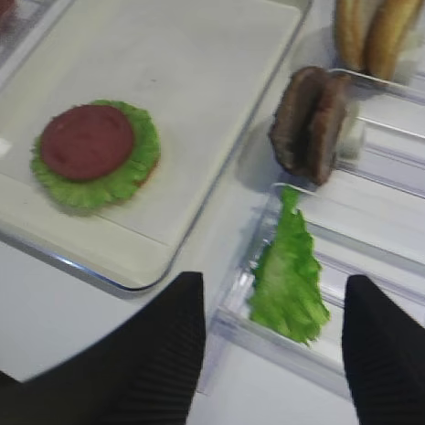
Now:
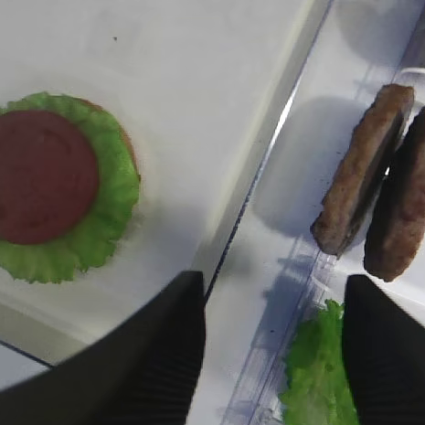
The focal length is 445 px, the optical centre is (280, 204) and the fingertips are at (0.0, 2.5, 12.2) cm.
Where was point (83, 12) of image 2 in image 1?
[136, 67]
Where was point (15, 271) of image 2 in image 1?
[63, 200]
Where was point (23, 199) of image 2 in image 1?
[81, 153]
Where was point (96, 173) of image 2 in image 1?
[132, 140]
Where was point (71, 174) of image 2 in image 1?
[117, 140]
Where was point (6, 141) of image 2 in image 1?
[77, 120]
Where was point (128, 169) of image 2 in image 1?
[153, 140]
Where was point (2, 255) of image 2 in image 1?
[56, 191]
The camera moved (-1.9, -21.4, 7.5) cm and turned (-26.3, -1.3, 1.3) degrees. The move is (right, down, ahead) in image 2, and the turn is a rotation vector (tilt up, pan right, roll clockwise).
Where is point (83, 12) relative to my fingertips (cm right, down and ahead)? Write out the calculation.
Same point in image 1: (136, 67)
Lens distortion: small
Corrected for the turn = (136, 67) rotated by (26.3, 1.3, -1.3) degrees = (98, -209)
Parallax in y = -209 - 12 = -221 px
Pixels from centre = -209 - 204 = -413 px
Depth = (focal length * move down - pixels from centre * move ahead) / parallax = (445 * (-21.4) - (-413) * 7.5) / (-221) = (-9523 - (-3097.5)) / (-221) = -6425.5 / (-221) = 29.1 cm
Right of the camera: about -12.7 cm
Down from the camera: about -12.4 cm
Offset = (right, down, depth) - fingertips = (-12.7, -12.4, 29.1) - (0.0, 2.5, 12.2) = (-12.7, -14.9, 16.9) cm
Is that point where the fingertips would close? no
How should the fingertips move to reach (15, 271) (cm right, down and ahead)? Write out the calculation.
Same point in image 1: (63, 200)
Lens distortion: small
Corrected for the turn = (63, 200) rotated by (26.3, 1.3, -1.3) degrees = (49, -14)
Parallax in y = -14 - 271 = -285 px
Pixels from centre = -14 - 204 = -218 px
Depth = (focal length * move down - pixels from centre * move ahead) / parallax = (445 * (-21.4) - (-218) * 7.5) / (-285) = (-9523 - (-1635)) / (-285) = -7888 / (-285) = 27.7 cm
Right of the camera = (x - centre x) * depth / focal length = (15 - 280) * 27.7 / 445 = -16.5 cm
Down from the camera = (y - centre y) * depth / focal length = (271 - 204) * 27.7 / 445 = 4.2 cm
Offset = (right, down, depth) - fingertips = (-16.5, 4.2, 27.7) - (0.0, 2.5, 12.2) = (-16.5, 1.7, 15.5) cm
Is that point where the fingertips would close? no
